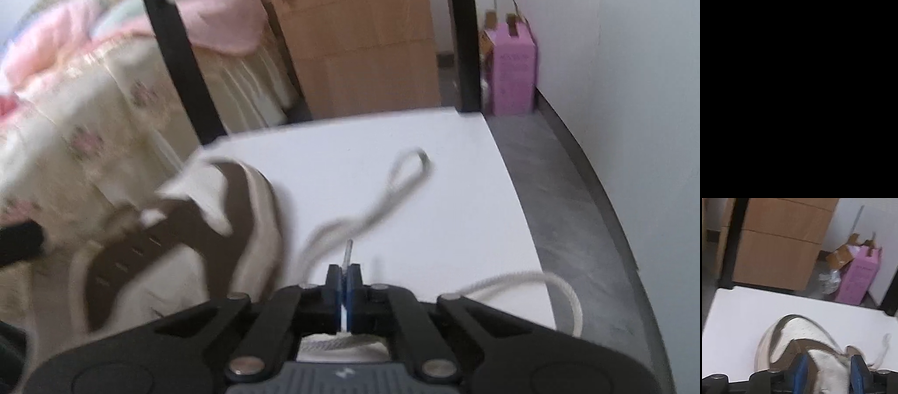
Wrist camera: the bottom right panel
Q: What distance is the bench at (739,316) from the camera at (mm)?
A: about 361 mm
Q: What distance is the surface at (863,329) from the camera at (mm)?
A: about 420 mm
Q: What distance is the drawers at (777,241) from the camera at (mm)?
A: about 968 mm
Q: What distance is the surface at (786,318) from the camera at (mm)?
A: about 304 mm
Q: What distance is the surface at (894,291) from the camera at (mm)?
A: about 476 mm
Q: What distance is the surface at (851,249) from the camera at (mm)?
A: about 1163 mm
